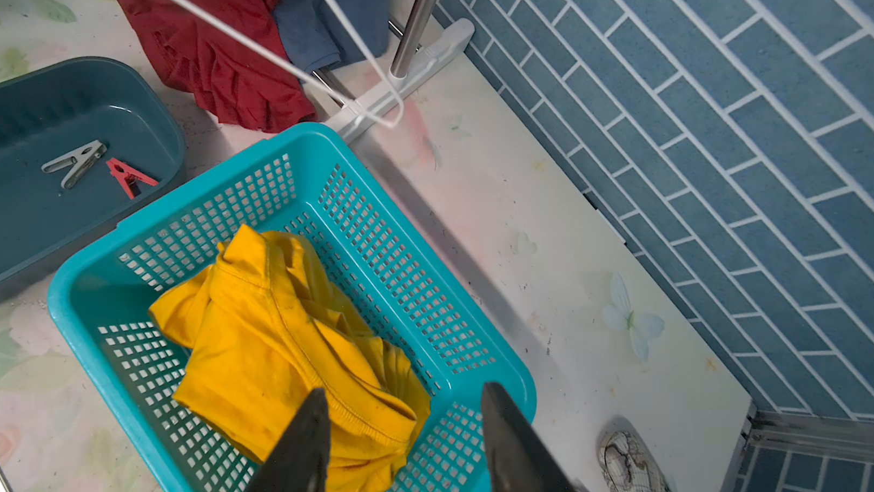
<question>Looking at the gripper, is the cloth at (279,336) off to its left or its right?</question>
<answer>left</answer>
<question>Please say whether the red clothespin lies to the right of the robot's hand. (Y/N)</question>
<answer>N</answer>
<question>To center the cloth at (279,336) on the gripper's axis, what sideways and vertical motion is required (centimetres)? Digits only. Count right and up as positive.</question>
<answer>[-10.0, -14.6]</answer>
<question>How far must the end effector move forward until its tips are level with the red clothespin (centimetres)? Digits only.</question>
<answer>29.6</answer>
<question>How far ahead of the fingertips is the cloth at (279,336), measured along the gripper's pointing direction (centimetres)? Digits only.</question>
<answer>15.6</answer>
